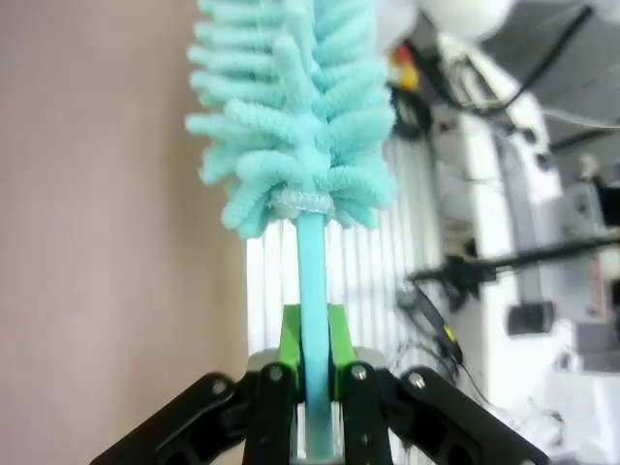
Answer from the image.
The surface at (445,53) sits 75 centimeters from the camera.
Taking depth into account, the surface at (142,259) and the surface at (511,90) are 113 centimeters apart.
The extra depth of the surface at (511,90) over the surface at (412,138) is 17 centimeters.
The distance from the surface at (412,138) to the surface at (263,270) is 48 centimeters.
Looking at the surface at (142,259) and the surface at (242,262), the one further back is the surface at (242,262).
From the lens, the surface at (210,302) is about 34 centimeters away.
